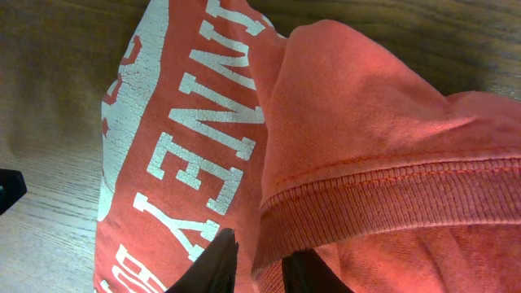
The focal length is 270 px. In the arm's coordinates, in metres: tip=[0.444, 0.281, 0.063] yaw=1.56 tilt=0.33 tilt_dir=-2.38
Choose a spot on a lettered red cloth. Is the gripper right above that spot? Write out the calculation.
Lettered red cloth: at (282, 138)
Where the gripper would land: (264, 227)
Error right in the picture: about 0.008 m
Error up in the picture: about 0.038 m
Picture right, in the arm's axes = (cos(yaw), sin(yaw)) = (cos(1.56), sin(1.56)) = (0.011, 1.000)
Picture up, in the arm's axes = (-sin(yaw), cos(yaw)) = (-1.000, 0.011)
Move = error right * picture right + error up * picture up = 0.008 * (0.011, 1.000) + 0.038 * (-1.000, 0.011) = (-0.038, 0.008) m
Target = tip + move = (0.444, 0.281) + (-0.038, 0.008) = (0.406, 0.289) m
Distance to move = sqrt((-0.038)^2 + 0.008^2) = 0.039 m
Lined up (within 0.02 m)? 0.039 >= 0.02, so no
